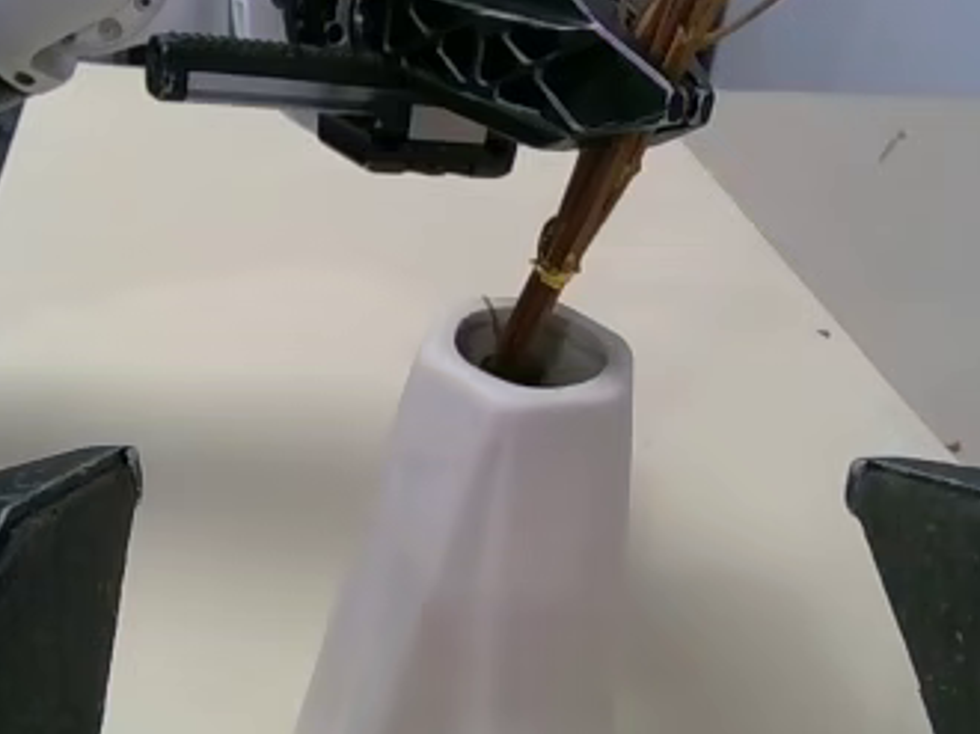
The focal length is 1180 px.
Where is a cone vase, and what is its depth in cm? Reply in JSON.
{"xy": [470, 634], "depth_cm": 23.8}
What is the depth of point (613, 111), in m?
0.185
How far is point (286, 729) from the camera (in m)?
0.335
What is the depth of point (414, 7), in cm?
21.9
